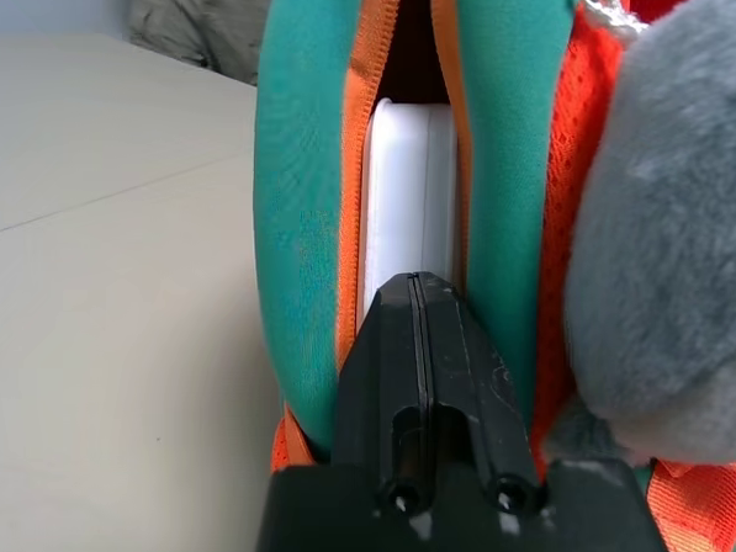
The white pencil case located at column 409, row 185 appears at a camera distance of 4 inches.
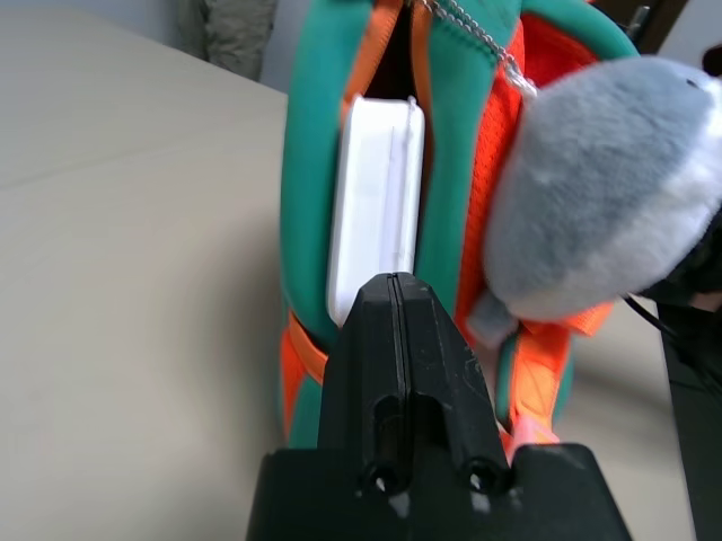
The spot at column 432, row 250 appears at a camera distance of 6 inches.
